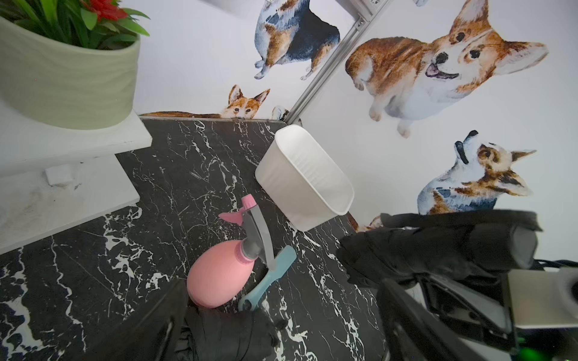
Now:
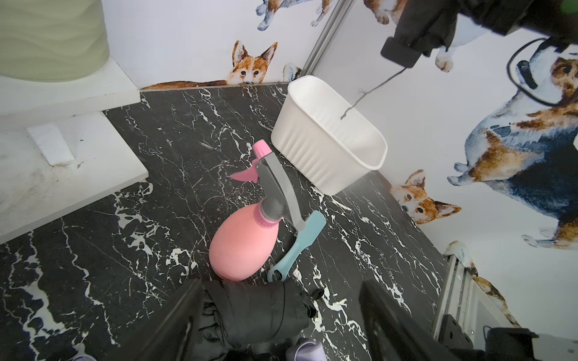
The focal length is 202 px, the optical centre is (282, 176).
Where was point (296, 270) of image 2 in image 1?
[265, 300]
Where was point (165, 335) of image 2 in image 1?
on the gripper
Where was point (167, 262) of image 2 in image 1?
[147, 285]
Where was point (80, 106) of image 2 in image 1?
[103, 151]
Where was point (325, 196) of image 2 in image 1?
[298, 231]
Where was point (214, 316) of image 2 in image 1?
[188, 341]
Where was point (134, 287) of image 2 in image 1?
[113, 308]
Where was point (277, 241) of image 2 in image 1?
[251, 273]
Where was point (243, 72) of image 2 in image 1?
[236, 109]
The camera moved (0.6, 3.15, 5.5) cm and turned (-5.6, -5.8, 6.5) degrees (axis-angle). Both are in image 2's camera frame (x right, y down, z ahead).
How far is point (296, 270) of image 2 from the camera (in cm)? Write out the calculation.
In image 1: (265, 300)
Lens distortion: small, but non-square pixels can throw off triangulation
Depth ≈ 35.5 cm
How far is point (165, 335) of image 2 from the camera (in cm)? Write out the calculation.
In image 1: it moves with the camera, so can't triangulate
Depth ≈ 6.4 cm
